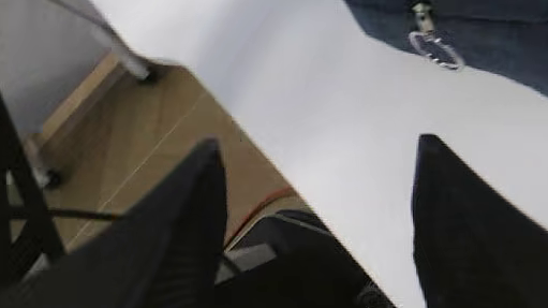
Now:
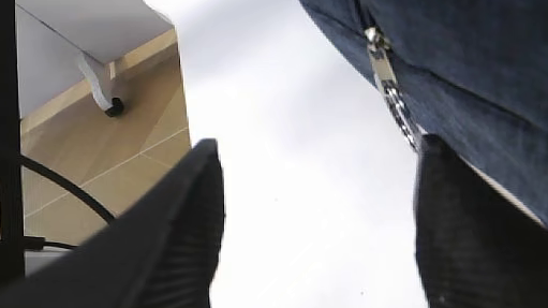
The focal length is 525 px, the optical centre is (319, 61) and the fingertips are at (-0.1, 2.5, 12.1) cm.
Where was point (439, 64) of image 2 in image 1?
[467, 10]
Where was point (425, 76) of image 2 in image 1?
[456, 20]
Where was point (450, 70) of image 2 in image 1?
[475, 10]
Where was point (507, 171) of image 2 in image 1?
[505, 58]
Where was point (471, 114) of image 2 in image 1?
[484, 32]
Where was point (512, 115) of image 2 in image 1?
[511, 22]
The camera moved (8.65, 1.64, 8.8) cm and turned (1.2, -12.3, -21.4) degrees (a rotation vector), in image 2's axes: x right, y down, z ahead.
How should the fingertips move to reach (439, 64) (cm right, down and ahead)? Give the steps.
Same point in image 1: (467, 10)
Lens distortion: small
Corrected for the turn = (467, 10) rotated by (-1.2, 12.3, 21.4) degrees = (603, 102)
Shift in x = 603 - 439 = 164 px
Pixels from centre = 603 - 319 = 284 px
Depth = (focal length * move right - pixels from centre * move ahead) / shift = (525 * 8.65 - 284 * 8.8) / 164 = (4541.25 - 2499.2) / 164 = 2042.05 / 164 = 12.5 cm
Right of the camera = (x - centre x) * depth / focal length = (439 - 319) * 12.5 / 525 = 2.9 cm
Down from the camera = (y - centre y) * depth / focal length = (64 - 61) * 12.5 / 525 = 0.1 cm
Offset = (right, down, depth) - fingertips = (2.9, 0.1, 12.5) - (-0.1, 2.5, 12.1) = (3.0, -2.4, 0.4) cm
Between the fingers? no
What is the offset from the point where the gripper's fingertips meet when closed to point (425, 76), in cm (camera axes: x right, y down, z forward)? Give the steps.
Same point in image 1: (456, 20)
Lens distortion: small
Corrected for the turn = (456, 20) rotated by (-1.2, 12.3, 21.4) degrees = (587, 107)
Shift in x = 587 - 425 = 162 px
Pixels from centre = 587 - 319 = 268 px
Depth = (focal length * move right - pixels from centre * move ahead) / shift = (525 * 8.65 - 268 * 8.8) / 162 = (4541.25 - 2358.4) / 162 = 2182.85 / 162 = 13.5 cm
Right of the camera = (x - centre x) * depth / focal length = (425 - 319) * 13.5 / 525 = 2.7 cm
Down from the camera = (y - centre y) * depth / focal length = (76 - 61) * 13.5 / 525 = 0.4 cm
Offset = (right, down, depth) - fingertips = (2.7, 0.4, 13.5) - (-0.1, 2.5, 12.1) = (2.8, -2.1, 1.4) cm
Between the fingers? no
